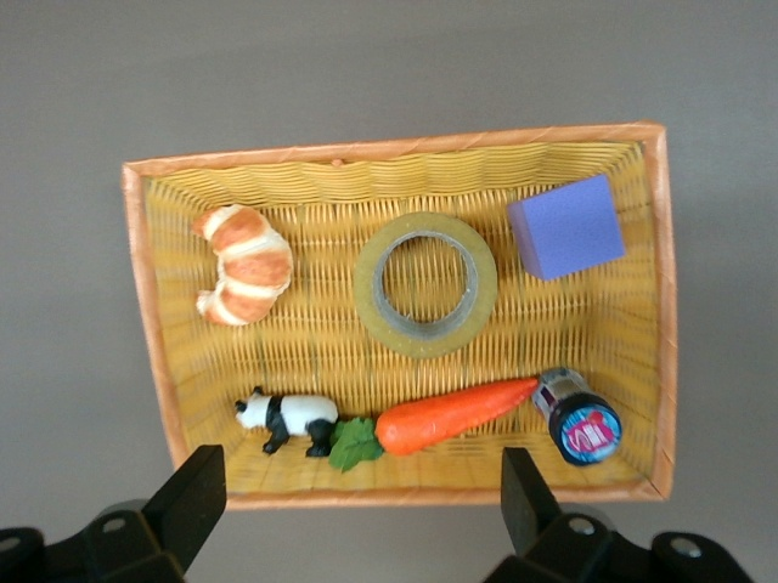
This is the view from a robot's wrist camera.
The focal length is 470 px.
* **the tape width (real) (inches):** 4
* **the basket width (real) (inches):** 11
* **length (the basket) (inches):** 16
